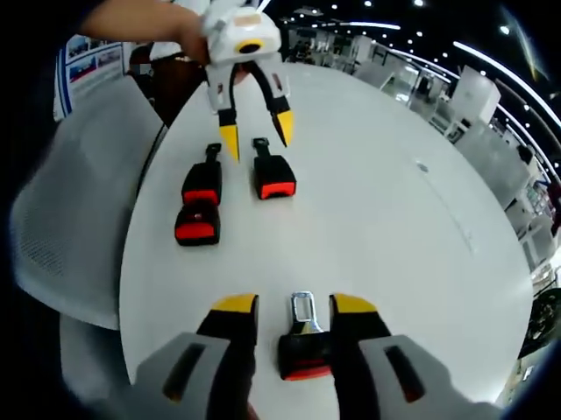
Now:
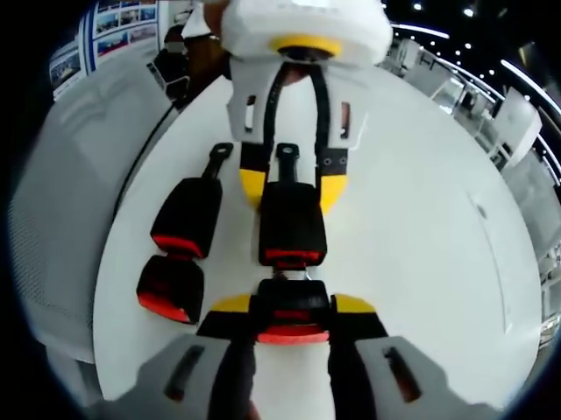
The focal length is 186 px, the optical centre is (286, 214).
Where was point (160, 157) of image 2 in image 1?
[165, 157]
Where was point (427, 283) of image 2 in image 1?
[373, 207]
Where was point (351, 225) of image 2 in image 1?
[308, 178]
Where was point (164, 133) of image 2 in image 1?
[161, 141]
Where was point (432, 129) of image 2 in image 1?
[376, 113]
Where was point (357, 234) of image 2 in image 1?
[313, 182]
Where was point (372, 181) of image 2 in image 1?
[320, 153]
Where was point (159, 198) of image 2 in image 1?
[173, 181]
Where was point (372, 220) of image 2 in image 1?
[323, 174]
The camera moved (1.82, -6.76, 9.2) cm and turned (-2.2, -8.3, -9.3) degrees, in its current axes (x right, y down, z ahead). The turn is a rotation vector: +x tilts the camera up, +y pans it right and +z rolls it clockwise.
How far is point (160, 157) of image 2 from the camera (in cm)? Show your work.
In image 1: (165, 157)
Lens distortion: too large to triangulate
Depth ≈ 21.2 cm
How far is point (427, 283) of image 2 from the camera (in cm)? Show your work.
In image 1: (373, 207)
Lens distortion: too large to triangulate
Depth ≈ 14.4 cm
